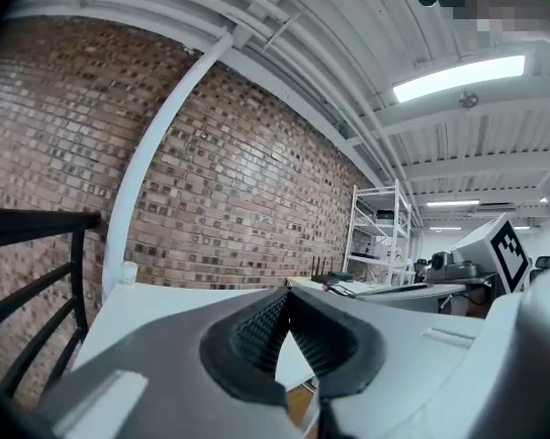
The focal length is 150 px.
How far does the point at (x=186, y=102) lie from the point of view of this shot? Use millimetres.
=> 822 mm
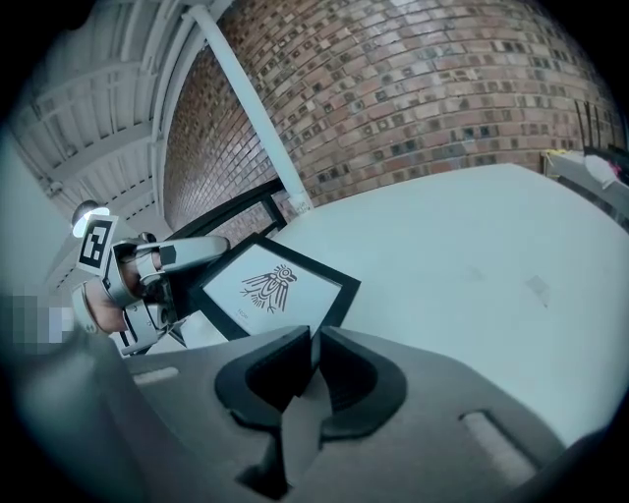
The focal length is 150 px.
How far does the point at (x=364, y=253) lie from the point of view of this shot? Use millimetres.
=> 213 mm
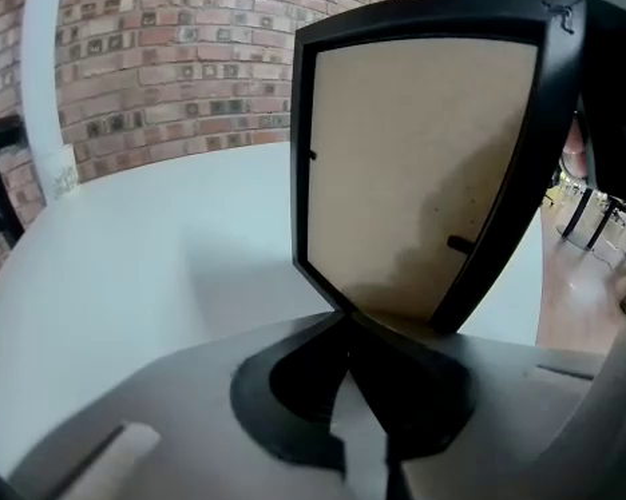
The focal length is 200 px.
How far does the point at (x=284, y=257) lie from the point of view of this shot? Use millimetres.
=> 171 mm
